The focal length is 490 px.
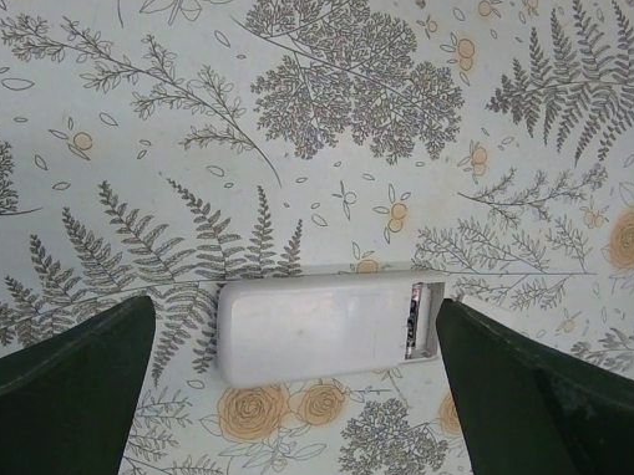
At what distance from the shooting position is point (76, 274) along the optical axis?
215 millimetres

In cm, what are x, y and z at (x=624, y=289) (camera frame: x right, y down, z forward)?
(22.6, 3.8, 36.3)

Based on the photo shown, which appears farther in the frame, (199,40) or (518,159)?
(518,159)

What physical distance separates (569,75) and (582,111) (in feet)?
0.083

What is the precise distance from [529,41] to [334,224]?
15.8cm

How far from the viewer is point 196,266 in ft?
0.774

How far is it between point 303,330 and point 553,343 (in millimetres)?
202

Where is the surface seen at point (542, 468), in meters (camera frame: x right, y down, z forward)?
(0.040, 0.041, 0.086)

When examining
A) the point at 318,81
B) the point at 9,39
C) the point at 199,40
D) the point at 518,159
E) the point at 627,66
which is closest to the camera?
the point at 9,39

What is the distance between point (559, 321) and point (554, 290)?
25 mm

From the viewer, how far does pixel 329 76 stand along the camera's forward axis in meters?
0.245

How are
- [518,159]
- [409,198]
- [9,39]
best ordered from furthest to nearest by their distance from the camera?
[518,159] → [409,198] → [9,39]

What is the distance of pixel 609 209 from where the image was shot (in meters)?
0.341

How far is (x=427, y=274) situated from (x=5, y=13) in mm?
231

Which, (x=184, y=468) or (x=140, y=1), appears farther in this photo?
(x=184, y=468)

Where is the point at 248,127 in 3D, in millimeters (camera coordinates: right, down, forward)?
(-33, -52, 233)

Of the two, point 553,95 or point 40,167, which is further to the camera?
point 553,95

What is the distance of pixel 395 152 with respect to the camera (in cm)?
26.7

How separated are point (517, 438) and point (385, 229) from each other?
7.21 inches

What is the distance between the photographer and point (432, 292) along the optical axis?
0.279 meters

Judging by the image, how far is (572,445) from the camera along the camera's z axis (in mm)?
77

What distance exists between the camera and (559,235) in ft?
1.073

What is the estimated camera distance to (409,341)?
0.278 m
